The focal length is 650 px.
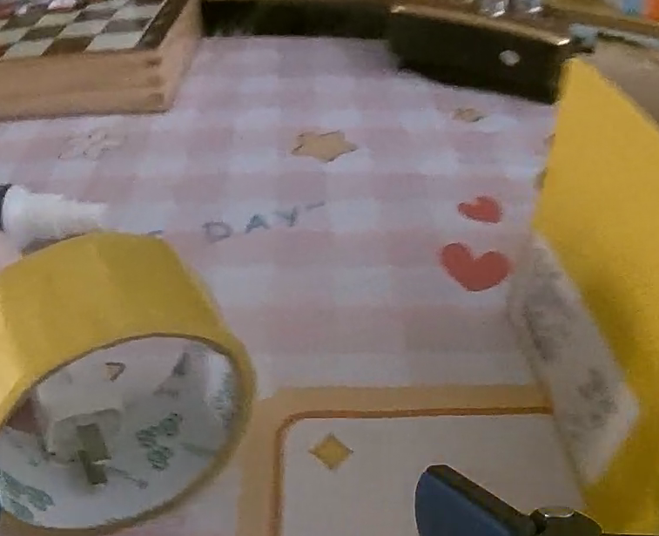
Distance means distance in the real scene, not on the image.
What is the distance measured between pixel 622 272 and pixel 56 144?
33.6 centimetres

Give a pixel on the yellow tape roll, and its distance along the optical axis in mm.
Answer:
(84, 288), 157 mm

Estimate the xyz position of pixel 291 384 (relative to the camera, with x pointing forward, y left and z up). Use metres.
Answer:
(0.246, 0.014, -0.045)

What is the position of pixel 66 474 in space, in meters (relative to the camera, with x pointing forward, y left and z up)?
(0.198, 0.087, -0.070)

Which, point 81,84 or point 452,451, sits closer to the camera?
point 452,451

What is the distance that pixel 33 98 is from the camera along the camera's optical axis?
39.7cm

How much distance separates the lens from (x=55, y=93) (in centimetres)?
39.6

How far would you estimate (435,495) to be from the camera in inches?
4.65

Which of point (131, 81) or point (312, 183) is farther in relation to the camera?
point (131, 81)

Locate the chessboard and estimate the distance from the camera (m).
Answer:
(32, 55), 0.384 m

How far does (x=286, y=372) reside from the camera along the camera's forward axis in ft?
0.822

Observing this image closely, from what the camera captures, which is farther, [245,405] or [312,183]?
[312,183]

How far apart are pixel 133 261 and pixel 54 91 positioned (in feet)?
0.932

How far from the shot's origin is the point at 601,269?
20.7cm

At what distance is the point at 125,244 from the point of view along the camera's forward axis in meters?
0.176

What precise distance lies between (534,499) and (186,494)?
121 mm

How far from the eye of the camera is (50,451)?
199 millimetres

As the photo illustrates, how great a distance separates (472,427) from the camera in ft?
0.772

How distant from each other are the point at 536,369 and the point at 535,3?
318 millimetres
